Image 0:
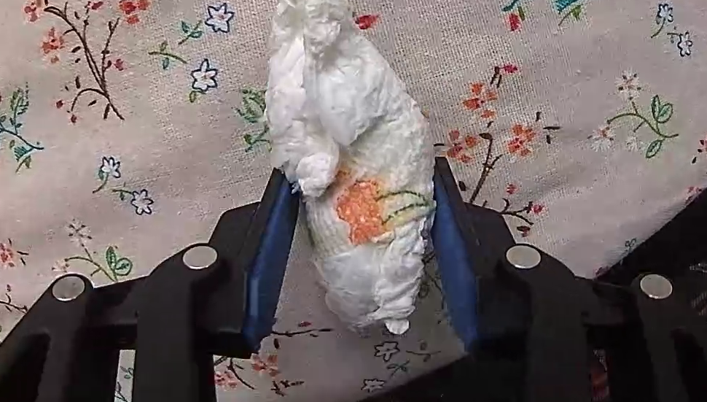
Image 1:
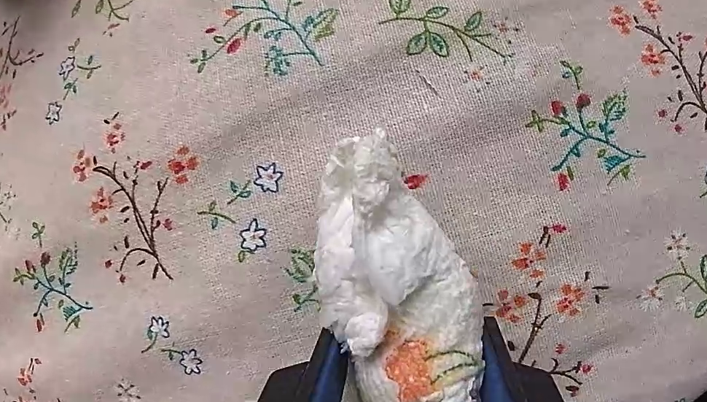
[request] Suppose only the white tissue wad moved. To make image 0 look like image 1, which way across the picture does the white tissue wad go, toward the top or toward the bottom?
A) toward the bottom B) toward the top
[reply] A
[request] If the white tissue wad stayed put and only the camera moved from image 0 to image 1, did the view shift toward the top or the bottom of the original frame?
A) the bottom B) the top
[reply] B
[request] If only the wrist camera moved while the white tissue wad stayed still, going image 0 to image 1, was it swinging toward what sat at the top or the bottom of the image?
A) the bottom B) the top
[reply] B
